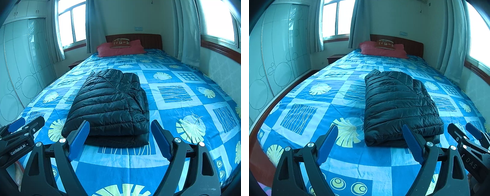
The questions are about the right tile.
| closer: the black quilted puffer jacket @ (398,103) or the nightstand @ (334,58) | The black quilted puffer jacket |
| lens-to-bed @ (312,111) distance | 0.324 m |
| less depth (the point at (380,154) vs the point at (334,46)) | The point at (380,154) |
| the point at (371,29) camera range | 1.465 m |
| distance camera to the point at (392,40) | 1.524 m |
